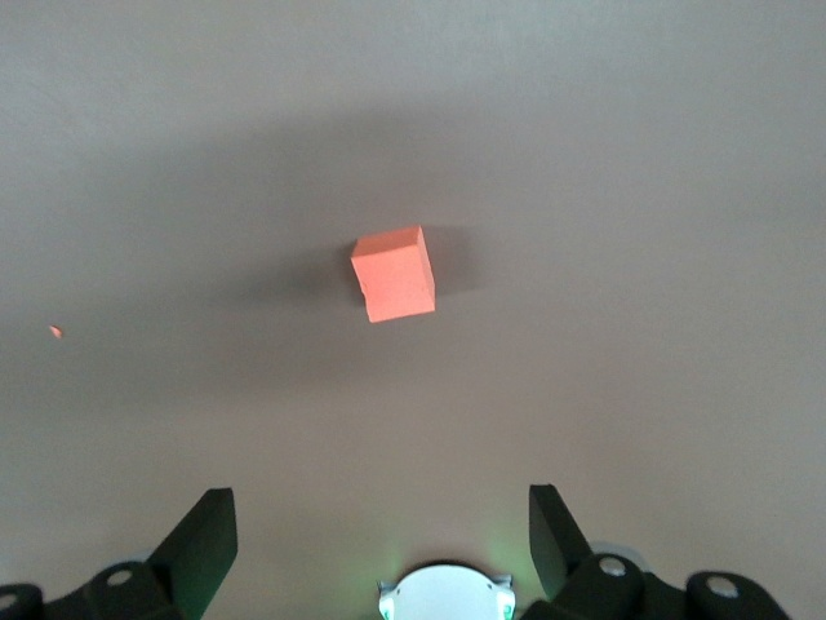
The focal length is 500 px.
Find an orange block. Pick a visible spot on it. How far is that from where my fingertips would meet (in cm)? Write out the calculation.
Where the fingertips would meet: pixel (383, 494), depth ≈ 16.4 cm
Orange block: pixel (391, 264), depth ≈ 42.2 cm
Forward = object depth - fingertip depth = 42.2 - 16.4 = 25.8 cm
Right of the fingertips ≈ -1.0 cm
Down from the fingertips ≈ -10.0 cm
Total distance = √(forward² + right² + down²) = √(25.8² + (-1.0)² + (-10.0)²) = 27.7 cm
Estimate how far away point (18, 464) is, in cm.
61.6
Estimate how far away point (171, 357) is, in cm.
53.9
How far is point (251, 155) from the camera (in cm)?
44.1
